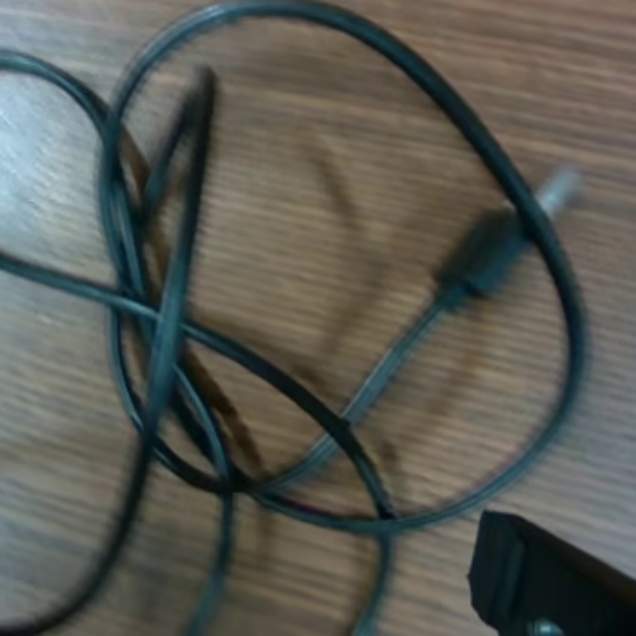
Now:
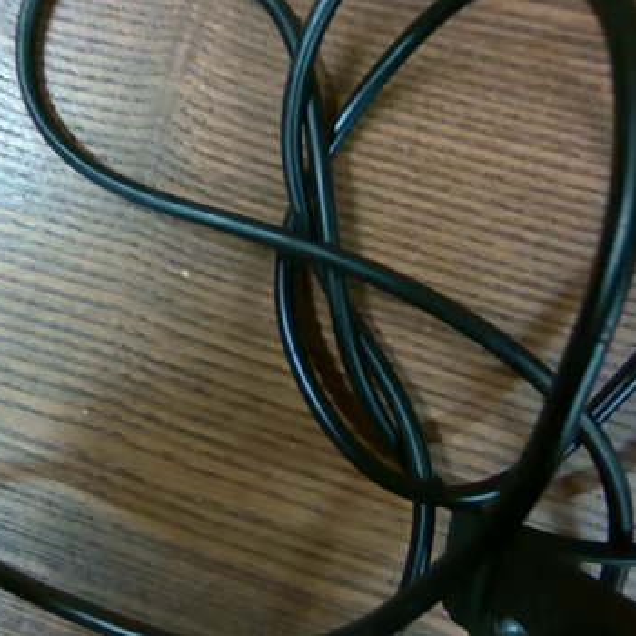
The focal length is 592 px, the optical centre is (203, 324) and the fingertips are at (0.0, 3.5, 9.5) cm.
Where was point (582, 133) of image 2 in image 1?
[340, 194]
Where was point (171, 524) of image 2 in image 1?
[50, 521]
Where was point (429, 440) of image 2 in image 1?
[244, 443]
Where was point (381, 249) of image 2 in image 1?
[194, 292]
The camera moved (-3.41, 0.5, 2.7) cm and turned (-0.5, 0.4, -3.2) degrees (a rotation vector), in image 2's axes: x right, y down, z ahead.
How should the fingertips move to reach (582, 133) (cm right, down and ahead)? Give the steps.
Same point in image 1: (340, 194)
Lens distortion: small
Corrected for the turn = (340, 194) rotated by (0.5, -0.4, 3.2) degrees = (343, 197)
Disparity in x = 343 - 582 = -239 px
Pixels from centre = 343 - 203 = 140 px
Depth = (focal length * move right - pixels from centre * move ahead) / disparity = (592 * (-3.41) - 140 * 2.7) / (-239) = (-2018.72 - 378) / (-239) = -2396.72 / (-239) = 10.0 cm
Right of the camera = (x - centre x) * depth / focal length = (582 - 203) * 10.0 / 592 = 6.4 cm
Down from the camera = (y - centre y) * depth / focal length = (133 - 324) * 10.0 / 592 = -3.2 cm
Offset = (right, down, depth) - fingertips = (6.4, -3.2, 10.0) - (0.0, 3.5, 9.5) = (6.4, -6.7, 0.5) cm
If I closed now, would that point be between the fingertips? no
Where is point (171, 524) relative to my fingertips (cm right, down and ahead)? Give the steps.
Same point in image 1: (50, 521)
Lens distortion: small
Corrected for the turn = (50, 521) rotated by (0.5, -0.4, 3.2) degrees = (35, 507)
Disparity in x = 35 - 171 = -136 px
Pixels from centre = 35 - 203 = -168 px
Depth = (focal length * move right - pixels from centre * move ahead) / disparity = (592 * (-3.41) - (-168) * 2.7) / (-136) = (-2018.72 - (-453.6)) / (-136) = -1565.12 / (-136) = 11.5 cm
Right of the camera = (x - centre x) * depth / focal length = (171 - 203) * 11.5 / 592 = -0.6 cm
Down from the camera = (y - centre y) * depth / focal length = (524 - 324) * 11.5 / 592 = 3.9 cm
Offset = (right, down, depth) - fingertips = (-0.6, 3.9, 11.5) - (0.0, 3.5, 9.5) = (-0.6, 0.4, 2.0) cm
If I closed now, would that point be between the fingertips? no
